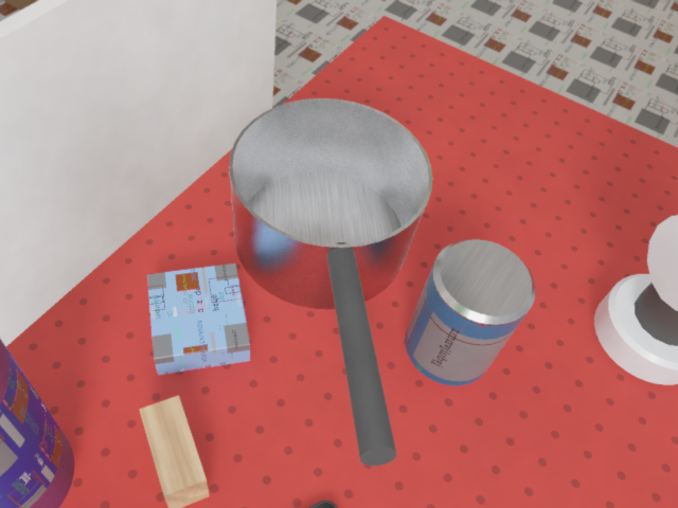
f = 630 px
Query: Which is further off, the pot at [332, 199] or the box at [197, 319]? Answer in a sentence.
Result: It would be the pot.
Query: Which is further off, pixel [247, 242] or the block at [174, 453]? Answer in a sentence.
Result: It would be pixel [247, 242].
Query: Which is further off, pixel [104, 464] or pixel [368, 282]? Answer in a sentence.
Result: It would be pixel [368, 282].
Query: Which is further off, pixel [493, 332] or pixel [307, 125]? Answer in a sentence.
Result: It would be pixel [307, 125].
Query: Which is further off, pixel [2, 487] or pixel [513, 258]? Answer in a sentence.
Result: It would be pixel [513, 258].
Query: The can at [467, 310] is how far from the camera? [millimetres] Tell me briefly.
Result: Around 437 mm.
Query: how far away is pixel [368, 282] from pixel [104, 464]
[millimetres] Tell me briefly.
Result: Roughly 249 mm in a straight line.
